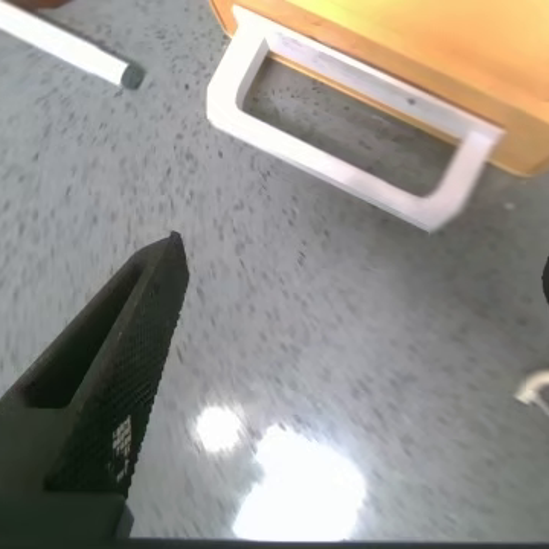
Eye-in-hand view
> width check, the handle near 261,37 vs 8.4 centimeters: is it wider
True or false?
false
